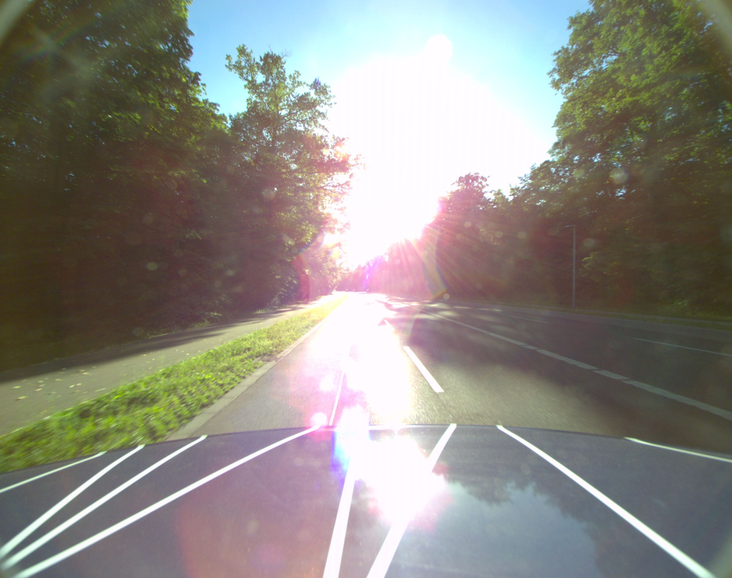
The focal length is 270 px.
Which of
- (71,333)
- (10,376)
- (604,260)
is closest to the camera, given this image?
(10,376)

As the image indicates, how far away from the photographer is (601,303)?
17.2m

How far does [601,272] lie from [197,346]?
81.5 ft

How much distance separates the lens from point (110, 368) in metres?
5.84

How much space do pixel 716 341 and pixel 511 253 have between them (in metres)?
35.6

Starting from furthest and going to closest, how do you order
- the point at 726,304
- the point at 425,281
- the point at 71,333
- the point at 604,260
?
the point at 425,281, the point at 604,260, the point at 726,304, the point at 71,333

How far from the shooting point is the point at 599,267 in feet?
63.0

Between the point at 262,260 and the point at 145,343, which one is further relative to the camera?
the point at 262,260

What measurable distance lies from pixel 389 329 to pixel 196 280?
8.57m

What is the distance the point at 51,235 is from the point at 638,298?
27.7 metres

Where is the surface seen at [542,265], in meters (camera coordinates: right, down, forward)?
(18.99, -2.45, 28.84)

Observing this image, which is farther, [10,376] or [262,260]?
[262,260]

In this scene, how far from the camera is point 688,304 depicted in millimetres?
12633

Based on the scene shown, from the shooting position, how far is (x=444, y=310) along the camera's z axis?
17.7 m

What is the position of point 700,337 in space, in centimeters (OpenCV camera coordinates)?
(907, 132, 730)

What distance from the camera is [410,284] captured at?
75.1 m

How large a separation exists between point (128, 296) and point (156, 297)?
84 cm

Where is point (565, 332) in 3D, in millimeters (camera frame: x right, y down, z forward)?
(6509, 1435, 8719)

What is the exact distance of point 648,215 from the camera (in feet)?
53.1

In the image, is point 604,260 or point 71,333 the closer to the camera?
point 71,333

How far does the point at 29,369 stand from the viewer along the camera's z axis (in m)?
5.67

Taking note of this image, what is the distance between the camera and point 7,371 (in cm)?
538

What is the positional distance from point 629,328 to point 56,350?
17.1 metres
